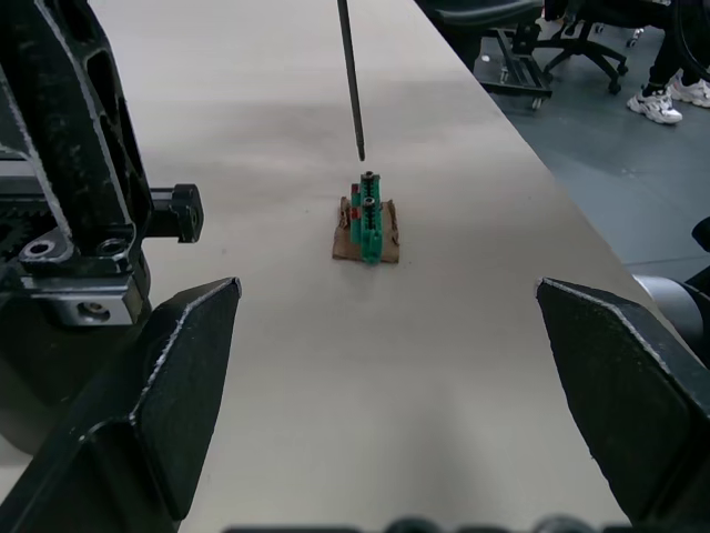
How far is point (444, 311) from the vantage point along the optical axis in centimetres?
16.3

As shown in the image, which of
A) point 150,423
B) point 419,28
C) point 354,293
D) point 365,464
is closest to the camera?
point 150,423

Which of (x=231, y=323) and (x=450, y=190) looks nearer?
(x=231, y=323)

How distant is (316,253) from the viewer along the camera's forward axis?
183 millimetres

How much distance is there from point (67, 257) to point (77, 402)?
0.035 m

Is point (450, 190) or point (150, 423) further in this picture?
point (450, 190)

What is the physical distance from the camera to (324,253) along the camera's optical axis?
0.183m

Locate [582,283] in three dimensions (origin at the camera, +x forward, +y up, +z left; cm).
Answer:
(17.6, -0.9, -9.3)

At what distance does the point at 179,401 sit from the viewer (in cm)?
6.7

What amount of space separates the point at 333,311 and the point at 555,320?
0.086m

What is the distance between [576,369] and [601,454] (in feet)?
0.050

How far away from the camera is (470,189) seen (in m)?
0.222

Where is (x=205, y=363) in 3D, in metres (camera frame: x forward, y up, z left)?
(0.079, -0.018, 0.027)

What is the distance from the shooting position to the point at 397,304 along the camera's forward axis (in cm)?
16.4

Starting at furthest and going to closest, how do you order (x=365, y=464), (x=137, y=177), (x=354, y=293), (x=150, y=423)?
(x=354, y=293) > (x=365, y=464) > (x=137, y=177) > (x=150, y=423)

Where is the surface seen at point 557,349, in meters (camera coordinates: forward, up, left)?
(0.090, -0.018, -0.042)

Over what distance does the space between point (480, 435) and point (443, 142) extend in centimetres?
17.7

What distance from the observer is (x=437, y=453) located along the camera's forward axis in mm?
124

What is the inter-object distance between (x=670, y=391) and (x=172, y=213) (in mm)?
101

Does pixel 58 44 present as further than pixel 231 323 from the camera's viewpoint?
No

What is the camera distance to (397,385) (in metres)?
0.139

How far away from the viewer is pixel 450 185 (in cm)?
22.3
